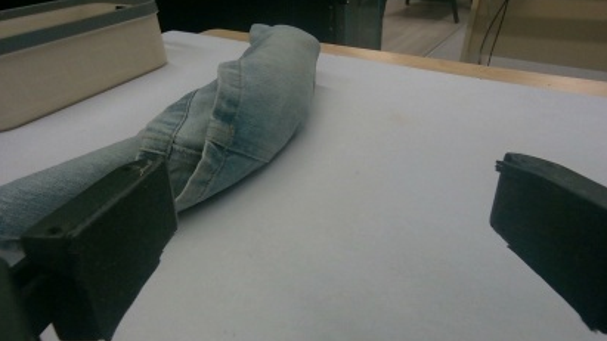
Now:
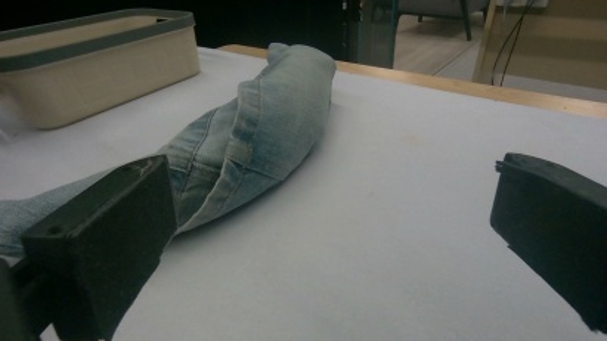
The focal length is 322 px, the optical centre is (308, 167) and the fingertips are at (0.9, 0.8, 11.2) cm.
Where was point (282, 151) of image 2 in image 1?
[266, 132]
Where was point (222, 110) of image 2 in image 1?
[202, 92]
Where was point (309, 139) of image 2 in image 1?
[293, 120]
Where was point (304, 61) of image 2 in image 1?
[287, 41]
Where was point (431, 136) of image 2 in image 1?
[418, 115]
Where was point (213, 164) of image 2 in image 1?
[193, 146]
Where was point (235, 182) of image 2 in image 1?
[217, 164]
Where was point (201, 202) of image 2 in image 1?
[183, 186]
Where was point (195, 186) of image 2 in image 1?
[176, 169]
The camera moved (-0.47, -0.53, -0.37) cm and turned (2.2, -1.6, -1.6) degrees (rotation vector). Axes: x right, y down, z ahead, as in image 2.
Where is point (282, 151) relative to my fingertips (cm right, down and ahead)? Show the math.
Match in image 1: (266, 132)
Lens distortion: small
With the camera's turn undone = (266, 132) rotated by (-2.2, 1.6, 1.6) degrees = (276, 144)
Disparity in y = 144 - 151 = -7 px, too small to triangulate
Depth by eye ≈ 25.5 cm
Right of the camera = (x - centre x) × depth / focal length = (282 - 308) × 25.5 / 322 = -2.1 cm
Down from the camera = (y - centre y) × depth / focal length = (151 - 167) × 25.5 / 322 = -1.3 cm
From the fingertips = (right, down, depth) - fingertips = (-2.1, -1.3, 25.5) - (0.9, 0.8, 11.2) = (-3.0, -2.1, 14.3) cm
Between the fingers? no
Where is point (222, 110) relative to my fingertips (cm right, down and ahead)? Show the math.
Match in image 1: (202, 92)
Lens distortion: small
With the camera's turn undone = (202, 92) rotated by (-2.2, 1.6, 1.6) degrees = (215, 103)
Disparity in x = 215 - 222 = -7 px, too small to triangulate
Depth by eye ≈ 24.7 cm
Right of the camera = (x - centre x) × depth / focal length = (222 - 308) × 24.7 / 322 = -6.6 cm
Down from the camera = (y - centre y) × depth / focal length = (110 - 167) × 24.7 / 322 = -4.4 cm
From the fingertips = (right, down, depth) - fingertips = (-6.6, -4.4, 24.7) - (0.9, 0.8, 11.2) = (-7.5, -5.2, 13.5) cm
Between the fingers? no
